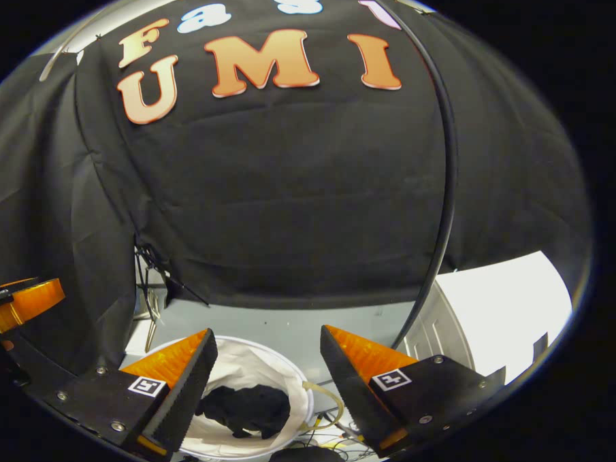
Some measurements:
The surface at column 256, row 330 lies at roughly 0.970 meters from the camera.
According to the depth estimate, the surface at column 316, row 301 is 1.104 meters from the camera.
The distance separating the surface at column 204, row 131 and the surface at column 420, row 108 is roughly 0.855 meters.
